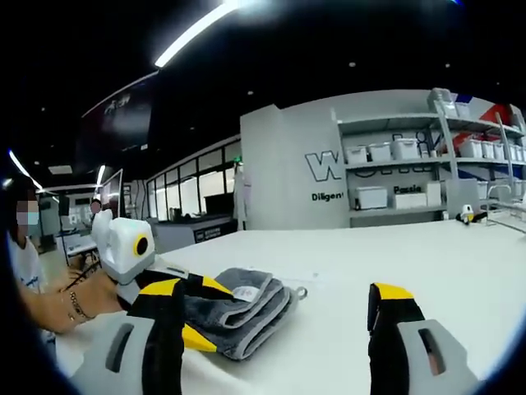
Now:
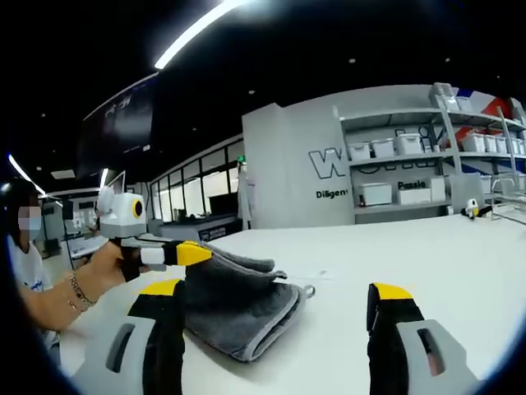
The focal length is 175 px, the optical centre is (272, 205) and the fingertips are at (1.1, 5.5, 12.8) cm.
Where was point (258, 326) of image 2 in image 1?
[249, 326]
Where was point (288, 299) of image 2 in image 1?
[280, 300]
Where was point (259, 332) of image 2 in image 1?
[250, 332]
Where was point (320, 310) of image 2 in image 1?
[312, 312]
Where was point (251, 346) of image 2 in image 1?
[242, 344]
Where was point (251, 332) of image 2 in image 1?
[242, 331]
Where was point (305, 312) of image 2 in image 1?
[296, 313]
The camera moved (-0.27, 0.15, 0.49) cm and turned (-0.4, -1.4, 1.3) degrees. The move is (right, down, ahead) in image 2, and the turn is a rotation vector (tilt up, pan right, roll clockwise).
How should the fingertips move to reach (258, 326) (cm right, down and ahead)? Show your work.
Same point in image 1: (249, 326)
Lens distortion: too large to triangulate
Depth by eye ≈ 19.3 cm
Right of the camera ≈ -1.9 cm
Down from the camera ≈ 16.2 cm
Offset = (right, down, depth) − fingertips = (-1.9, 16.2, 19.3) − (1.1, 5.5, 12.8) = (-3.0, 10.7, 6.5) cm
If I closed now, would that point be between the fingertips? no
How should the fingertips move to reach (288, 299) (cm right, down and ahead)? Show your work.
Same point in image 1: (280, 300)
Lens distortion: too large to triangulate
Depth by eye ≈ 24.7 cm
Right of the camera ≈ 2.5 cm
Down from the camera ≈ 14.8 cm
Offset = (right, down, depth) − fingertips = (2.5, 14.8, 24.7) − (1.1, 5.5, 12.8) = (1.4, 9.3, 11.9) cm
If I closed now, would that point be between the fingertips? no
